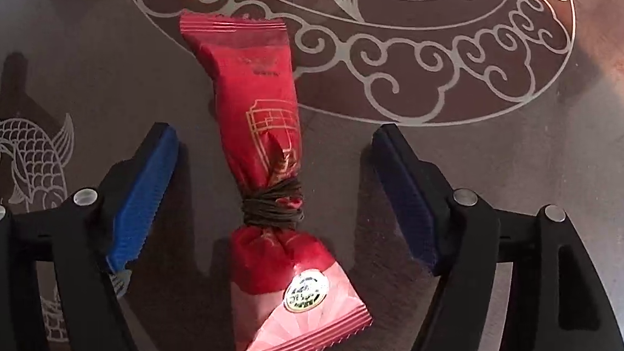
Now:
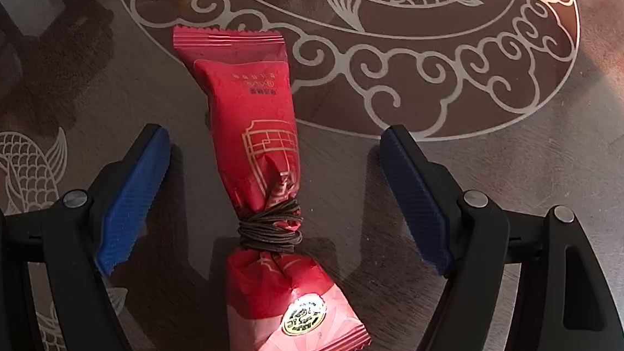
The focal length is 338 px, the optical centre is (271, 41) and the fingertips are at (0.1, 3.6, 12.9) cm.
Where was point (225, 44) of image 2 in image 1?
[230, 30]
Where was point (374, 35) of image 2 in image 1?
[374, 25]
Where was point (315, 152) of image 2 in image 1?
[316, 134]
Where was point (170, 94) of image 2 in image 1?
[176, 80]
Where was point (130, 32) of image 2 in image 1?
[137, 21]
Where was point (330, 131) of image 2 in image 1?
[330, 115]
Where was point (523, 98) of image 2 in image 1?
[519, 88]
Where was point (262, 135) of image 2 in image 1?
[265, 113]
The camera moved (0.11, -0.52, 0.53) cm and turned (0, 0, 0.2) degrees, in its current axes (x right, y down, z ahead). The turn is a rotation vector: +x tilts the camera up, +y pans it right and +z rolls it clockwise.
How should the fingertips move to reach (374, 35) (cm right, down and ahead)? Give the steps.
Same point in image 1: (374, 25)
Lens distortion: too large to triangulate
Estimated depth ≈ 15.3 cm
Right of the camera = (x - centre x) × depth / focal length = (374 - 271) × 15.3 / 338 = 4.7 cm
Down from the camera = (y - centre y) × depth / focal length = (35 - 41) × 15.3 / 338 = -0.3 cm
Offset = (right, down, depth) - fingertips = (4.7, -0.3, 15.3) - (0.1, 3.6, 12.9) = (4.6, -3.9, 2.4) cm
Between the fingers? no
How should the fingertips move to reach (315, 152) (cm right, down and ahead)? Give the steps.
Same point in image 1: (316, 134)
Lens distortion: too large to triangulate
Estimated depth ≈ 12.0 cm
Right of the camera ≈ 1.6 cm
Down from the camera ≈ 4.1 cm
Offset = (right, down, depth) - fingertips = (1.6, 4.1, 12.0) - (0.1, 3.6, 12.9) = (1.5, 0.5, -0.9) cm
Between the fingers? yes
